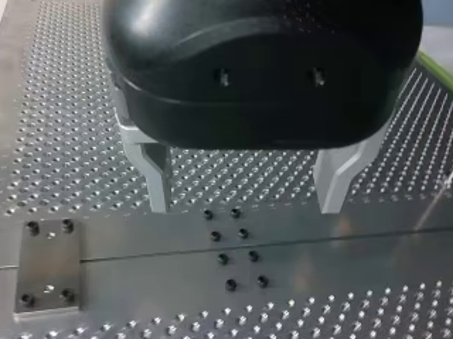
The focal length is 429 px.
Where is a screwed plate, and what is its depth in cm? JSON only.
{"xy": [48, 263], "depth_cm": 37.4}
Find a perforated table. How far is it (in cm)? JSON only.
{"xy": [51, 106], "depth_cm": 56.8}
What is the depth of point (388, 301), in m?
0.400
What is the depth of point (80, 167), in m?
0.483
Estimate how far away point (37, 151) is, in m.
0.492
